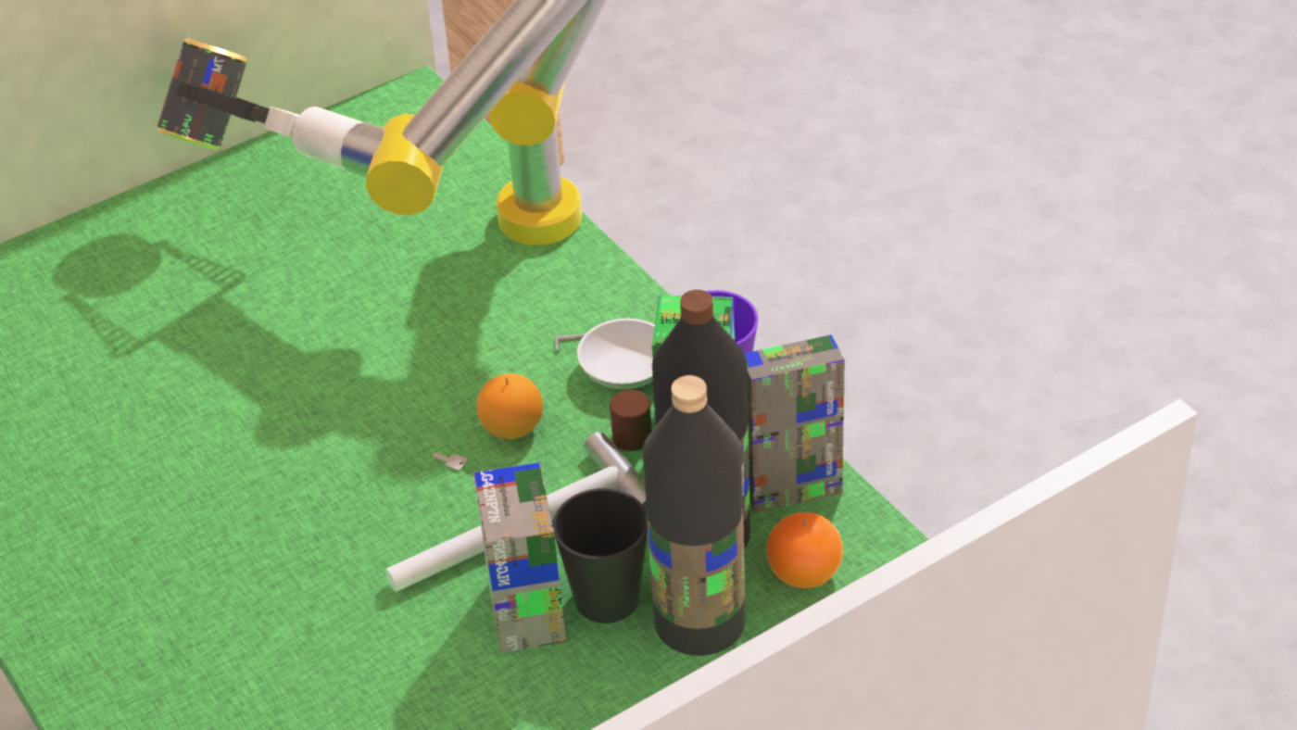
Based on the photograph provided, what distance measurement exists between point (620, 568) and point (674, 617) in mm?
69

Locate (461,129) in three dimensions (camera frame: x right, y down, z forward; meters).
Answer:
(-0.195, -0.246, 2.400)

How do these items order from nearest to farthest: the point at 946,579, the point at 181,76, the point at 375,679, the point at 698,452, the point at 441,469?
the point at 946,579 < the point at 698,452 < the point at 375,679 < the point at 441,469 < the point at 181,76

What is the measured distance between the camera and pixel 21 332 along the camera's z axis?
2557 millimetres

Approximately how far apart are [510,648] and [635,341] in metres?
0.435

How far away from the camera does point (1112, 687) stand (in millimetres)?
2005

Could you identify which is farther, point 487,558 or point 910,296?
point 910,296

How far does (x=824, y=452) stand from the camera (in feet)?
7.460

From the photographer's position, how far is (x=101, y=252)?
265.2 cm

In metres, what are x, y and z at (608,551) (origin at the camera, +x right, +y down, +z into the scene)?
(-0.039, 0.182, 2.236)

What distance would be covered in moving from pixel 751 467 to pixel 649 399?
204mm

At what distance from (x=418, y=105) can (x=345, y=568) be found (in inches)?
29.87

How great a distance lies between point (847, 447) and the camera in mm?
3461

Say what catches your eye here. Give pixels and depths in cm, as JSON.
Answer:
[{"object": "cup", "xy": [601, 535], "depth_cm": 222.5}, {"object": "key", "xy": [452, 461], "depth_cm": 237.5}]

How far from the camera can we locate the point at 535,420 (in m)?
2.374

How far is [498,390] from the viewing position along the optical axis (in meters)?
2.364

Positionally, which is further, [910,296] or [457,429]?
[910,296]

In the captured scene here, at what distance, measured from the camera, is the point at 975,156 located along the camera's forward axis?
3.955m
